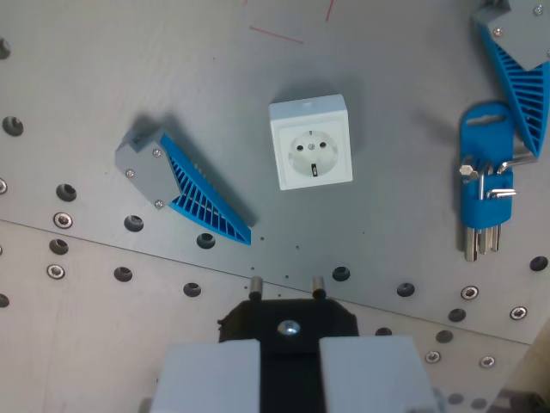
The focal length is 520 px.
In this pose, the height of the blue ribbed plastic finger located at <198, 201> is 3.4 centimetres.
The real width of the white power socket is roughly 5.9 centimetres.
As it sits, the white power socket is 5.0 centimetres tall.
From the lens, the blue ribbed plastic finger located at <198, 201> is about 46.4 centimetres away.
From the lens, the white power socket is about 42.6 centimetres away.
